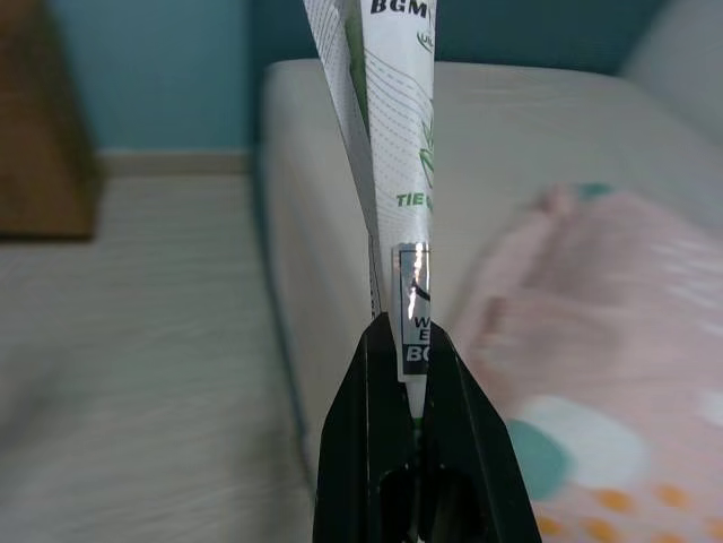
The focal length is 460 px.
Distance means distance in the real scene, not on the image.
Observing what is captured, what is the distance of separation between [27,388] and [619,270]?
3.054 ft

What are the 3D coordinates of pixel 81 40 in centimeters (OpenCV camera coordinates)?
(-52.3, -42.1, 86.2)

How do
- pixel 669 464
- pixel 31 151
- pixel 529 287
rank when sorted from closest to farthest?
pixel 669 464, pixel 529 287, pixel 31 151

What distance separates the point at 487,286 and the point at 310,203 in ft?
0.92

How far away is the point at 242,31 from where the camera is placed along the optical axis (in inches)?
35.69

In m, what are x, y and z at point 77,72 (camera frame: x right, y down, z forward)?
(-0.554, -0.375, 0.897)

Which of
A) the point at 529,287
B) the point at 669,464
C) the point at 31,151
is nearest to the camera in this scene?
the point at 669,464

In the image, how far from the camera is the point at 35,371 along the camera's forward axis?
82.2cm

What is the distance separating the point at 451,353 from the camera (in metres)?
0.08

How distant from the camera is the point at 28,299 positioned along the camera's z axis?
0.88 meters

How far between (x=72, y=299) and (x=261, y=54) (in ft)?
1.96

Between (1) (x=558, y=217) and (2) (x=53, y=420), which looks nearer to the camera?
(1) (x=558, y=217)

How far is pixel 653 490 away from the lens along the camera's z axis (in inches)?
10.53

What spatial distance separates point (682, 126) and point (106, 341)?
1.22m

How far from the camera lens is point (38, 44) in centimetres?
78.6

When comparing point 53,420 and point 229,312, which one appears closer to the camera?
point 53,420

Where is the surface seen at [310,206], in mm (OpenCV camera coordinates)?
(-70, -81, 630)

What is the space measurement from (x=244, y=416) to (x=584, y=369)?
67.7 cm

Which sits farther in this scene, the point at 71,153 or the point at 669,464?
the point at 71,153

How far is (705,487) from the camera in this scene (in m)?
0.27

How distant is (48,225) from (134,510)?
1.844 feet

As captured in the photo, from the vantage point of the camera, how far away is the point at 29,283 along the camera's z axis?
900 mm

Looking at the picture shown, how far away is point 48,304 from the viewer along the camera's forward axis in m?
0.88
